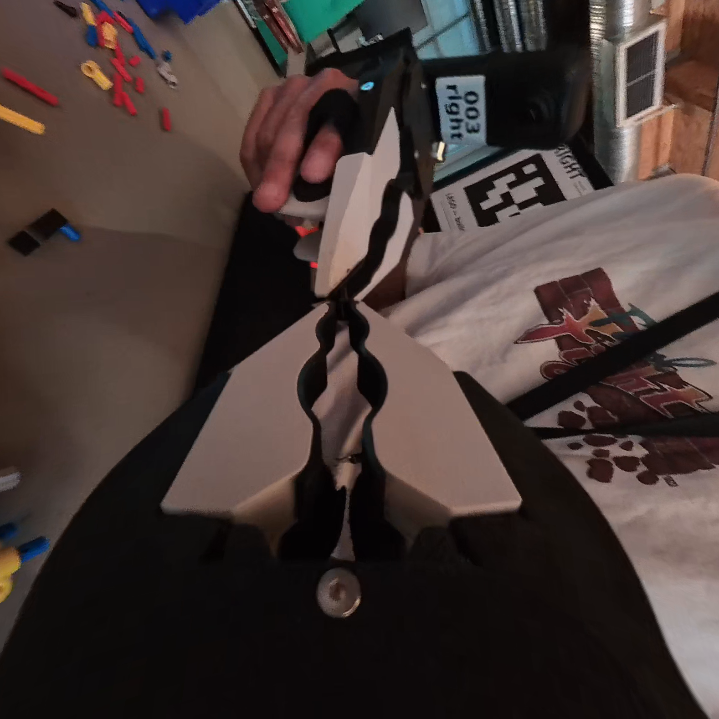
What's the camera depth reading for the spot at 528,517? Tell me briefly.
That's 6.6 cm.
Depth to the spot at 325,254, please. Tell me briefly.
14.6 cm or so.
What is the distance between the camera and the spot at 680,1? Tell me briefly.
310.2 cm or so.
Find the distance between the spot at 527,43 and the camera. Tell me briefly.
Maybe 477.9 cm.
